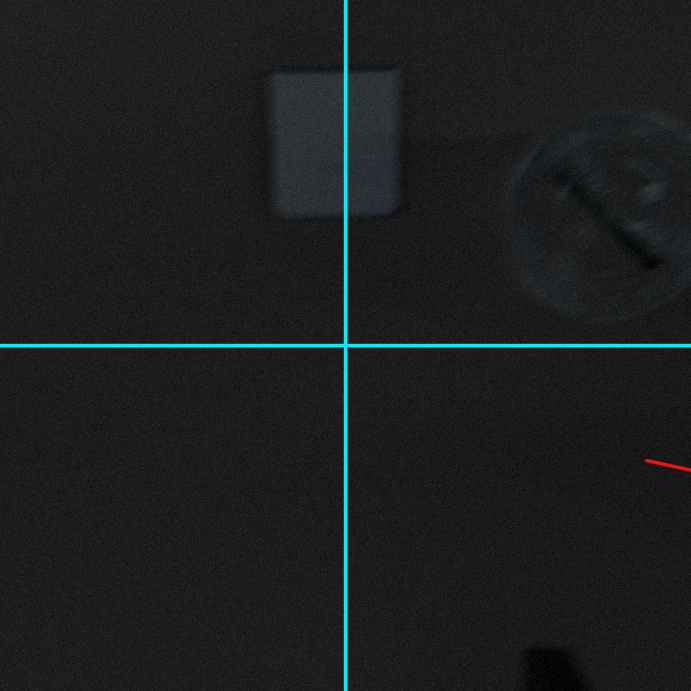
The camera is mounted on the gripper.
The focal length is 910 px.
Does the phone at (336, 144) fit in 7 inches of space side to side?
Yep.
